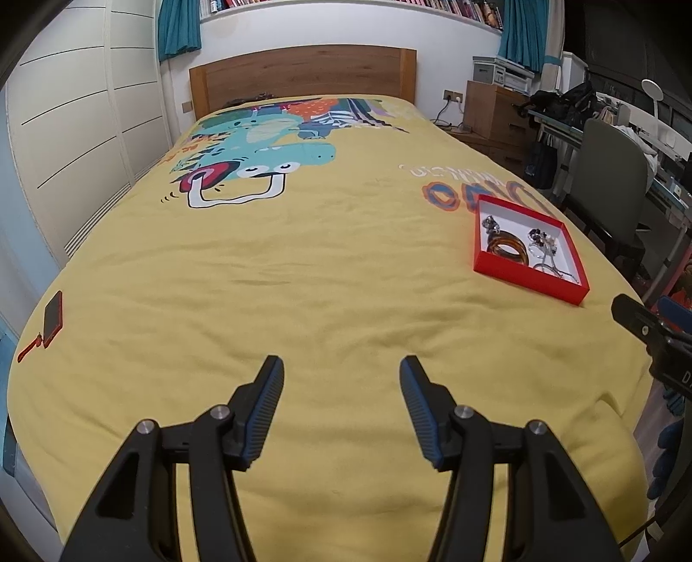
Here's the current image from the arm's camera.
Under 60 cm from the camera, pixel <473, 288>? Yes.
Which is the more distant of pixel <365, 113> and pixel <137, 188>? Pixel <365, 113>, it's more distant.
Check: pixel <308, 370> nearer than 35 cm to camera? Yes.
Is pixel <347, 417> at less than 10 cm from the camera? No.
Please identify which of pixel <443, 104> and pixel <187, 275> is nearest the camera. I'd say pixel <187, 275>.
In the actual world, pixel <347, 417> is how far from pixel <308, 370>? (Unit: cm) Estimated: 6.4 cm.
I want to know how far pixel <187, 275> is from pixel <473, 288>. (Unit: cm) Estimated: 40.4 cm.
